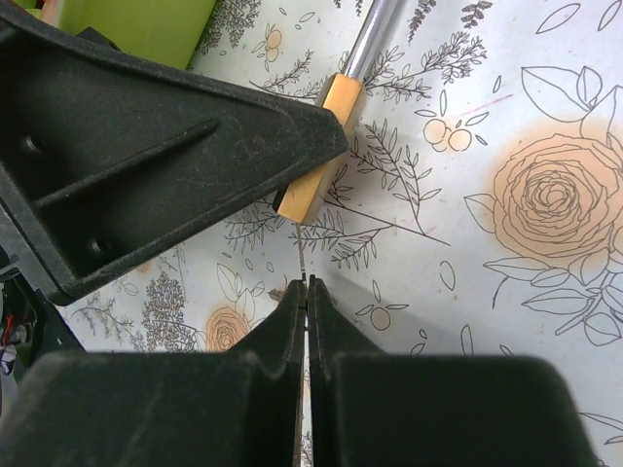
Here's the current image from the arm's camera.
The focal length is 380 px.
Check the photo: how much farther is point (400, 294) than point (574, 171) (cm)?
3.5 cm

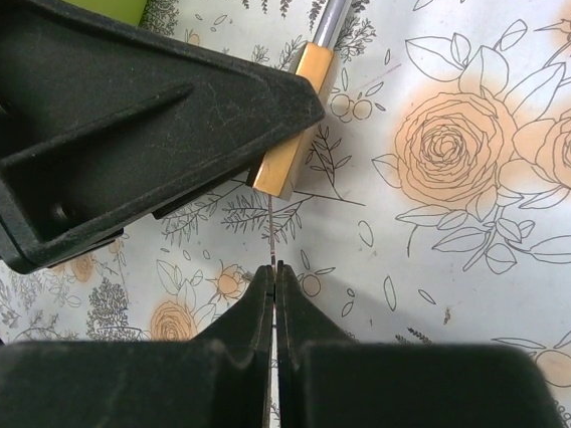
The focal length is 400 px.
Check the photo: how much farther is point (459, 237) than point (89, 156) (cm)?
3.5 cm

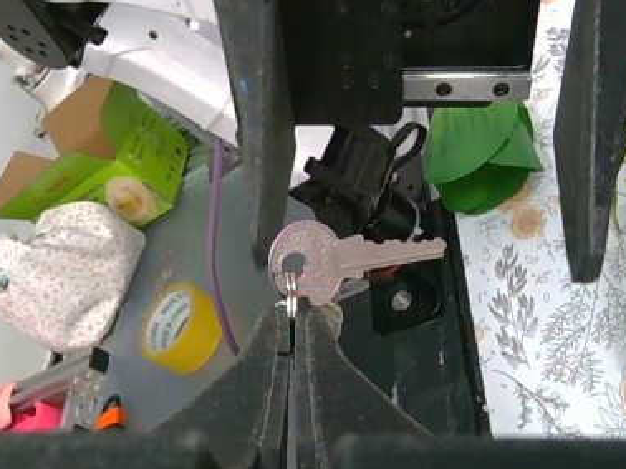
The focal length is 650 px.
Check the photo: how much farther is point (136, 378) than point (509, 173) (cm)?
21.9 cm

